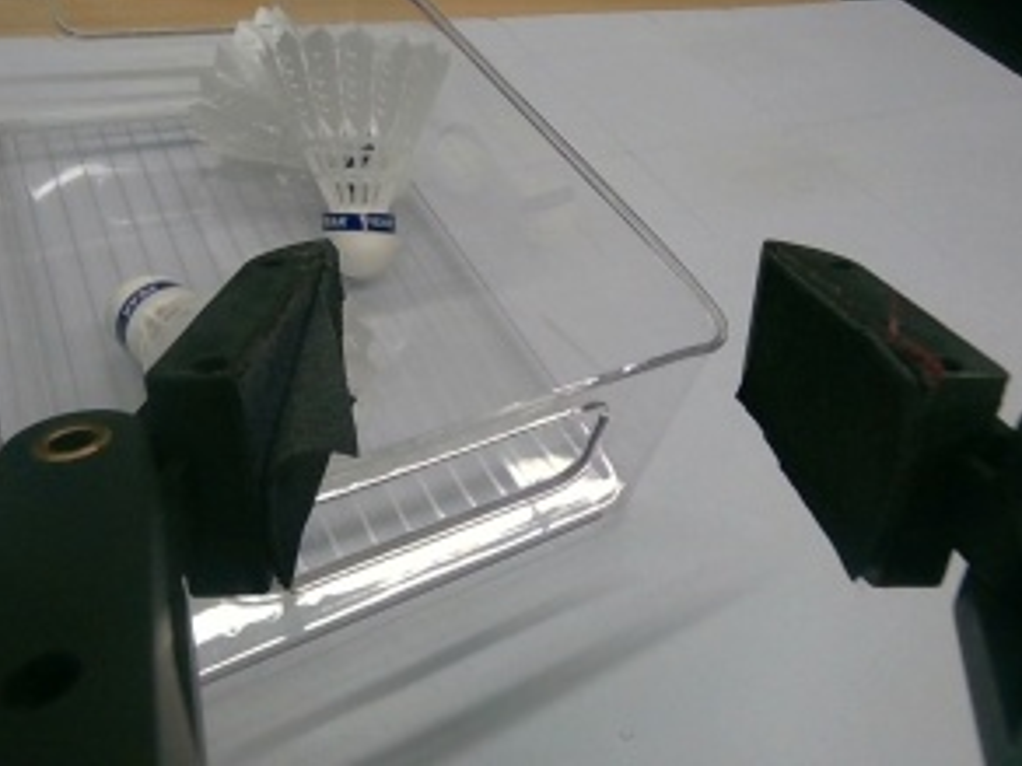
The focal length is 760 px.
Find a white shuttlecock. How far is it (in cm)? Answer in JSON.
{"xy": [239, 113], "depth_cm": 27.2}
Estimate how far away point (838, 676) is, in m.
0.216
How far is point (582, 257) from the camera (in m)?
0.241
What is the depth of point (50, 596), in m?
0.057
